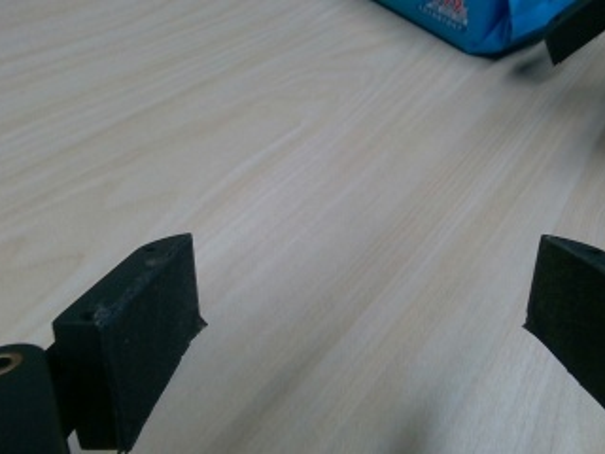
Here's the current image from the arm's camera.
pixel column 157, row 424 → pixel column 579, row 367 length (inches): 4.1
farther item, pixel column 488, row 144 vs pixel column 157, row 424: pixel column 488, row 144
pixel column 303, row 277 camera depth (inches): 5.7
